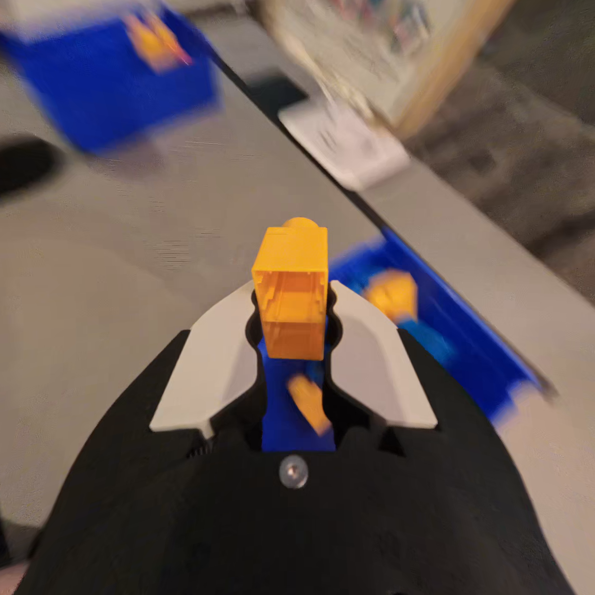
I'm trying to figure out if the surface at <543, 338> or the surface at <167, 572> is closer to the camera. Which? Reply in plain English. -> The surface at <167, 572>, it seems.
Work out how far the surface at <568, 306> is from the camera's viewpoint. Reply in plain English. -> The surface at <568, 306> sits about 0.382 m away.
If I'm looking through this camera, how far away is the surface at <525, 347>? Reply in plain English. -> Around 0.354 m.
Nearer to camera: the surface at <375, 237>, or the surface at <412, 79>? Reply in plain English. -> The surface at <412, 79>, by the look of it.
